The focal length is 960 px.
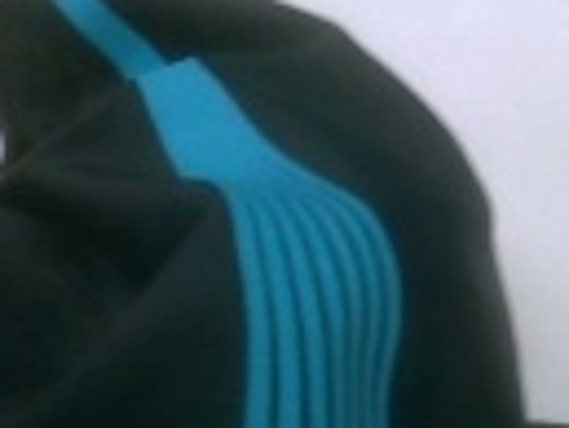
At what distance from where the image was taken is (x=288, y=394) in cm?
9.2

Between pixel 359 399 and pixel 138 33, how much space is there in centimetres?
8.3

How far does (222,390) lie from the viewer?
78mm

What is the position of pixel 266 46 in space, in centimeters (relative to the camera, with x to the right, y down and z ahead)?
(-0.3, -2.7, 15.4)

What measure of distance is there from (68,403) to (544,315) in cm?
19.2

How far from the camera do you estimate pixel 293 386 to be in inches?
3.66

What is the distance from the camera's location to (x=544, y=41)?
1.108ft

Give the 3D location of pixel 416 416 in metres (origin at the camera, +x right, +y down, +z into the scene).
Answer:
(0.013, 0.021, 0.104)

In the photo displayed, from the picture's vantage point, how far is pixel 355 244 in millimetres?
106

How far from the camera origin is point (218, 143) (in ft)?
0.41

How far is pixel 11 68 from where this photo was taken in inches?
6.55

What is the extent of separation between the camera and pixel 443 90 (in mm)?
312

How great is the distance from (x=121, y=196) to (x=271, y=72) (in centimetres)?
5.4

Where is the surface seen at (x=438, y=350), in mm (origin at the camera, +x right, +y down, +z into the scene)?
(16, 15, 109)

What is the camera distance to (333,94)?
139mm
